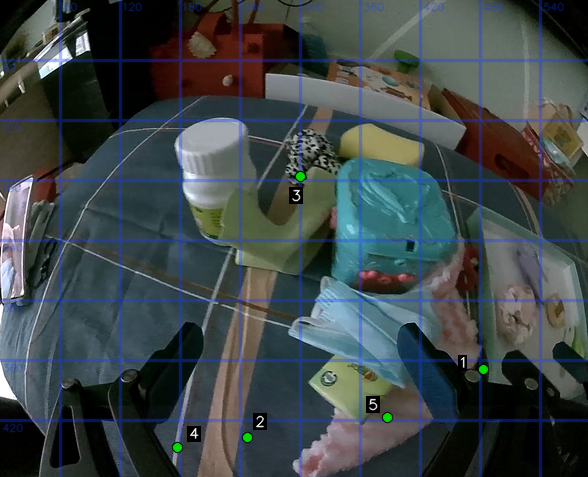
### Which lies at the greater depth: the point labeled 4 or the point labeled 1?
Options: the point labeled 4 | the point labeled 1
the point labeled 1

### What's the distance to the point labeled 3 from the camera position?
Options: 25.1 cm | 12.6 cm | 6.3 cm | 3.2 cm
25.1 cm

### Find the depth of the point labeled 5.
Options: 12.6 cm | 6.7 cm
12.6 cm

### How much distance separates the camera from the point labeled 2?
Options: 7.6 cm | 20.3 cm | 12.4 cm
12.4 cm

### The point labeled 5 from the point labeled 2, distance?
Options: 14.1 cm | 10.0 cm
10.0 cm

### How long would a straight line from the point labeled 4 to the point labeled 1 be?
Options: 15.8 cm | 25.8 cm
25.8 cm

